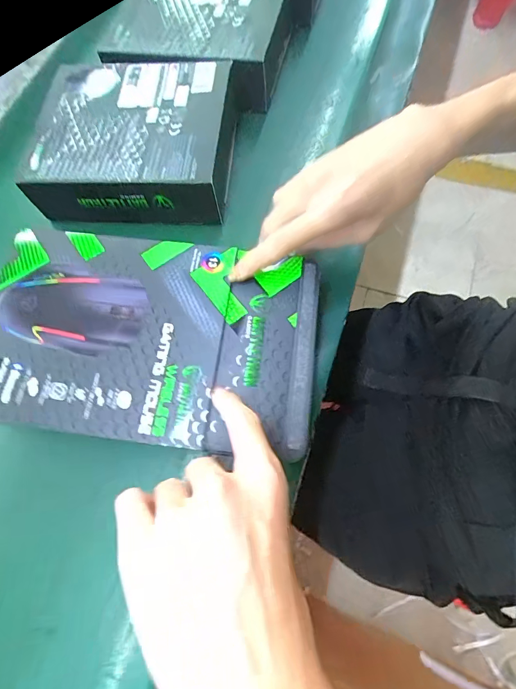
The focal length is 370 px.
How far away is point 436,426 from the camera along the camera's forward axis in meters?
0.405

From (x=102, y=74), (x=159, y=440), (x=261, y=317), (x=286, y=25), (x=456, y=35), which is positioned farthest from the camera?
(x=456, y=35)

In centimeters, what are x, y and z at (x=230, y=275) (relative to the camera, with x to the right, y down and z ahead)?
(-2.1, -5.3, 28.1)

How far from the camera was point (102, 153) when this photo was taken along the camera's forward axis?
13.28 inches

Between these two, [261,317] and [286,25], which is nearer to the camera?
[261,317]

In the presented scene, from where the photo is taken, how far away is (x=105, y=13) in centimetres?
35.9

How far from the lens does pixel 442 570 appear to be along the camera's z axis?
39.2 cm

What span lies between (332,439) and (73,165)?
0.417 m

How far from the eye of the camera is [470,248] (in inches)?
46.17

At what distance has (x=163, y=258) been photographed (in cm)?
29.1

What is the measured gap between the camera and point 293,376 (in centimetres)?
26.1

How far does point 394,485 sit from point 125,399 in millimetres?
329

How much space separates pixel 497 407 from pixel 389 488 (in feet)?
0.492

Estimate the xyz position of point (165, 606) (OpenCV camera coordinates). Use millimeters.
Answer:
(-37, 105, 148)

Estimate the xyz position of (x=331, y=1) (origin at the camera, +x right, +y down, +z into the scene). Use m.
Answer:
(0.104, -0.484, 0.520)

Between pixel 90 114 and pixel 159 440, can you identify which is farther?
pixel 90 114

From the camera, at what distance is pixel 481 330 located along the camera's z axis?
1.403 feet

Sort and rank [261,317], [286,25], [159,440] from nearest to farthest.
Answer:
[159,440] → [261,317] → [286,25]

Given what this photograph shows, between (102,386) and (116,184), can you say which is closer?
(102,386)

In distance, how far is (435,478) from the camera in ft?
1.307

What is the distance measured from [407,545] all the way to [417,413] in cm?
14.5

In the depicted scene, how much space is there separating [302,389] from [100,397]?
0.139 meters

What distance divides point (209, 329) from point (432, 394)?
27.6 centimetres
